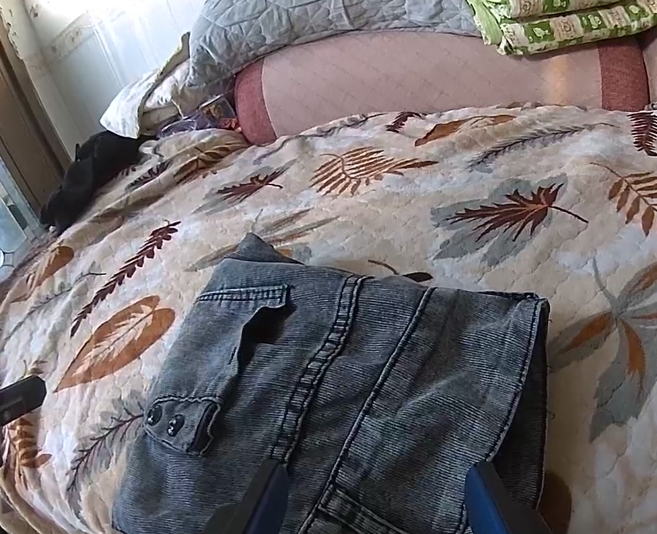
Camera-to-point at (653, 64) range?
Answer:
Roughly 522 mm
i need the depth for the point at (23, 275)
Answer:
Roughly 716 mm
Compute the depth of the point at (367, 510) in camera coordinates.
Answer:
Roughly 159 mm
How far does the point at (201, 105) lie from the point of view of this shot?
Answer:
Roughly 850 mm
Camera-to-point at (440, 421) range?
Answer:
Roughly 176 mm
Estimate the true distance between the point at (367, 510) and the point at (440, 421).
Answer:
Roughly 53 mm
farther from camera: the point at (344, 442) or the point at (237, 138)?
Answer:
The point at (237, 138)
